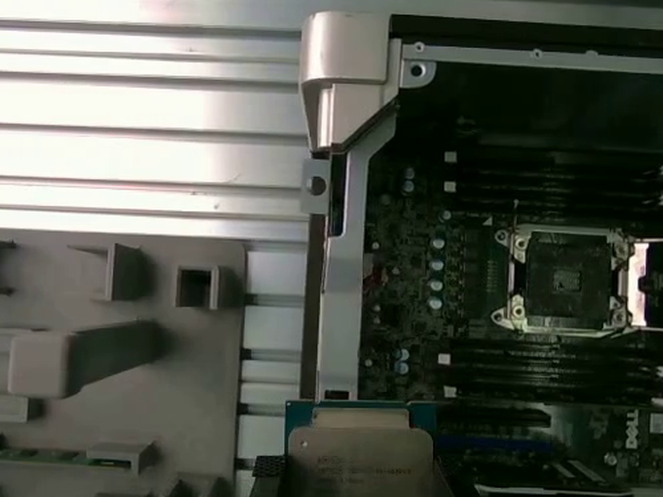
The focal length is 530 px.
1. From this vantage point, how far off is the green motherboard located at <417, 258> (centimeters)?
Approximately 36.5 cm
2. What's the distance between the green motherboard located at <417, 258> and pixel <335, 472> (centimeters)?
Approximately 23.1 cm
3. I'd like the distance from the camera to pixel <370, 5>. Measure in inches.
Approximately 15.9 in
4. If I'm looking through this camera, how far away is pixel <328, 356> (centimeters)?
Approximately 21.3 cm
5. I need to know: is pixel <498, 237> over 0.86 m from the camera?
No
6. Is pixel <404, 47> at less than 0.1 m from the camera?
No
